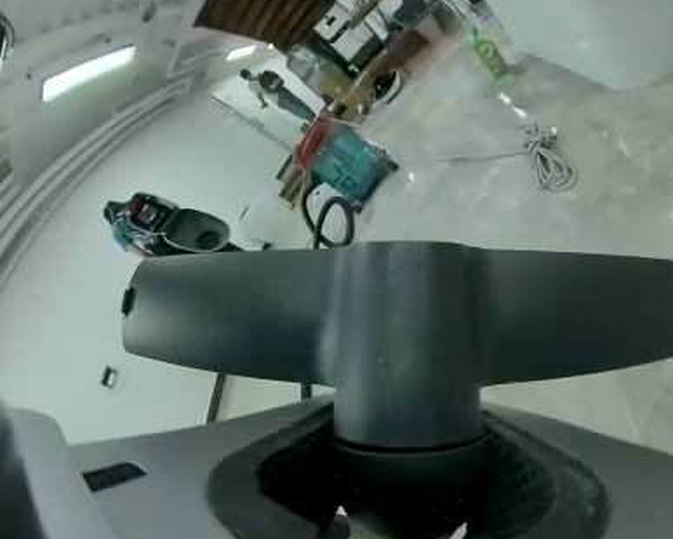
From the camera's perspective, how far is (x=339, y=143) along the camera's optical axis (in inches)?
44.83

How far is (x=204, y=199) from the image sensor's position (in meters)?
3.225

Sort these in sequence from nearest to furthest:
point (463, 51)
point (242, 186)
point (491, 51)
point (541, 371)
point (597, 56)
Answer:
point (541, 371) < point (597, 56) < point (491, 51) < point (463, 51) < point (242, 186)

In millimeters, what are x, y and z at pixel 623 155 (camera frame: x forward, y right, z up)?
(298, 547, 239)

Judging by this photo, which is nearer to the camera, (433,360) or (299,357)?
(433,360)

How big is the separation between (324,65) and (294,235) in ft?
8.421

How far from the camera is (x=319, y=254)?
91 mm

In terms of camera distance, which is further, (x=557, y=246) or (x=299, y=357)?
(x=557, y=246)

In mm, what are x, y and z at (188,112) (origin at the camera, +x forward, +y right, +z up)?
(3596, -2322, 2288)

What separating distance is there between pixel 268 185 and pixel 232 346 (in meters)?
4.240

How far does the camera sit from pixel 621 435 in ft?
0.585

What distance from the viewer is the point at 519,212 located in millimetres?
489

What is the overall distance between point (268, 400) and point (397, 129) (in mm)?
1705

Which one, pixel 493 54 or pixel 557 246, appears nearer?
pixel 557 246

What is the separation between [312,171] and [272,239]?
2094 millimetres

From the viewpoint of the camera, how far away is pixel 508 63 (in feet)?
2.595

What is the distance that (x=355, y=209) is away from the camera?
1324 millimetres

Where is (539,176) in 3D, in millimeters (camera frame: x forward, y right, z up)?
(460, 448, 220)

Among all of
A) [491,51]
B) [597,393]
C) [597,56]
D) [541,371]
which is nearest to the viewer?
[541,371]

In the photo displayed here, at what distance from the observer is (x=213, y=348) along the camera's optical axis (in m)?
0.094

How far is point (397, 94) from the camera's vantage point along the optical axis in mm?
1971

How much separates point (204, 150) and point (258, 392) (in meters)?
3.382

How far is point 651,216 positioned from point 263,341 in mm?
557
